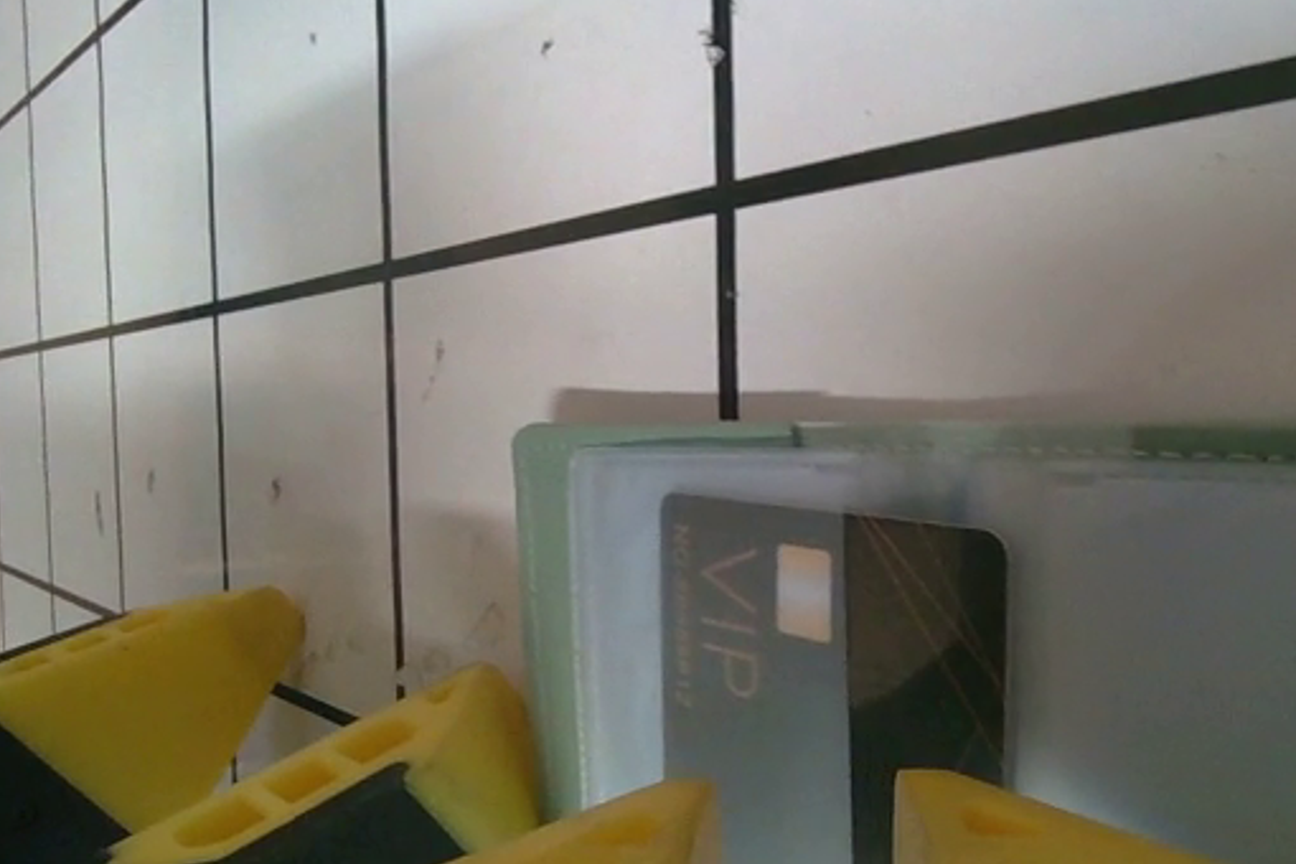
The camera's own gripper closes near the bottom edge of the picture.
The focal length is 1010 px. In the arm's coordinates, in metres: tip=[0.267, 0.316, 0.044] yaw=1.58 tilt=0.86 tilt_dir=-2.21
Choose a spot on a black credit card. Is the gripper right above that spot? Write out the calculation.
Black credit card: at (837, 644)
Going straight down, the gripper lands at: (970, 762)
Error right in the picture ≈ -0.019 m
Error up in the picture ≈ 0.012 m
Picture right, in the arm's axes = (cos(yaw), sin(yaw)) = (cos(1.58), sin(1.58)) = (-0.009, 1.000)
Picture up, in the arm's axes = (-sin(yaw), cos(yaw)) = (-1.000, -0.009)
Move = error right × picture right + error up × picture up = -0.019 × (-0.009, 1.000) + 0.012 × (-1.000, -0.009) = (-0.012, -0.019) m
Goal = tip + move = (0.267, 0.316) + (-0.012, -0.019) = (0.255, 0.297) m
Distance to move = √((-0.012)² + (-0.019)²) = 0.022 m
Lined up (within 0.02 m)? 0.022 ≥ 0.02, so no
